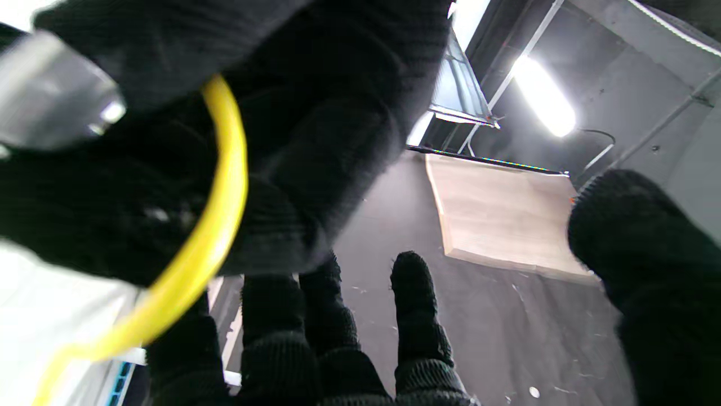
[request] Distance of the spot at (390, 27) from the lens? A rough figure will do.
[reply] About 3 inches.
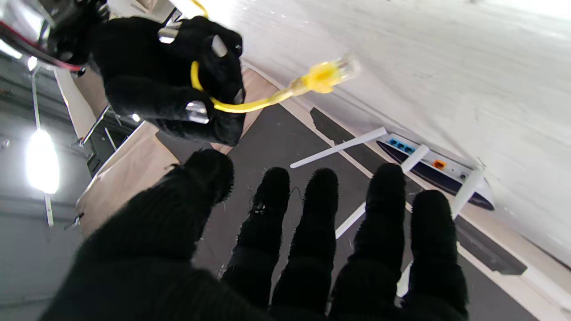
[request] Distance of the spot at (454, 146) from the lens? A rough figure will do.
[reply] About 12 inches.
